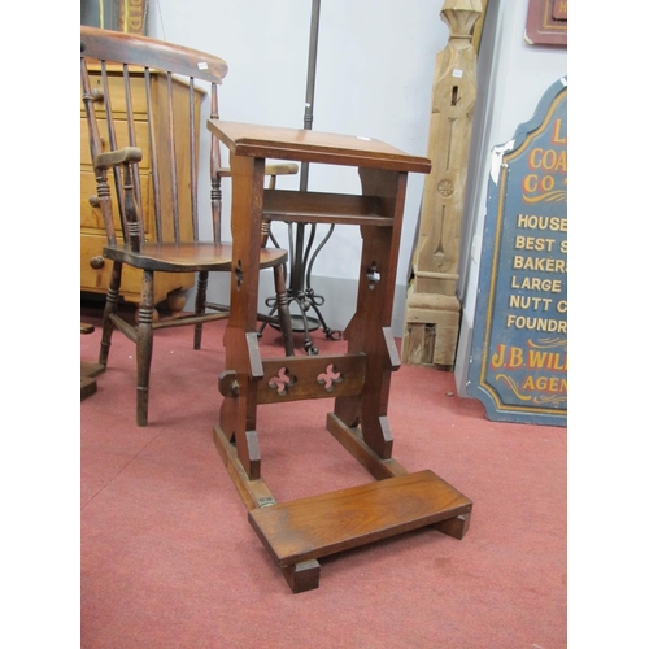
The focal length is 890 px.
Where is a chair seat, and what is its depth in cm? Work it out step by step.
Location: (187, 256)
Opposite edges: (104, 256), (287, 257)
Span in the image = sqrt((287 - 104)^2 + (257 - 256)^2) = 183 px
Real span ≈ 46.8 cm
Depth = focal length * real span / span in the image = 890 * 46.8 / 183 = 227.6 cm
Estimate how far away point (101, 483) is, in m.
1.97
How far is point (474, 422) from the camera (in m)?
2.41
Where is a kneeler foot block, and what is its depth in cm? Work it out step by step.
Location: (355, 519)
Opposite edges: (261, 540), (461, 493)
Span in the image = sqrt((461 - 261)^2 + (540 - 493)^2) = 205 px
Real span ≈ 41.6 cm
Depth = focal length * real span / span in the image = 890 * 41.6 / 205 = 180.6 cm
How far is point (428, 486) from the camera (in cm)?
192.2
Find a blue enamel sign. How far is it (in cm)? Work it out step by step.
Location: (525, 273)
Opposite edges: (514, 421), (558, 81)
Span in the image = sqrt((558 - 514)^2 + (421 - 81)^2) = 343 px
Real span ≈ 93.6 cm
Depth = focal length * real span / span in the image = 890 * 93.6 / 343 = 242.9 cm
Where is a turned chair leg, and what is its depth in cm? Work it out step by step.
Location: (144, 345)
Opposite edges: (142, 425), (147, 270)
Span in the image = sqrt((147 - 142)^2 + (425 - 270)^2) = 155 px
Real span ≈ 38.8 cm
Depth = focal length * real span / span in the image = 890 * 38.8 / 155 = 222.8 cm
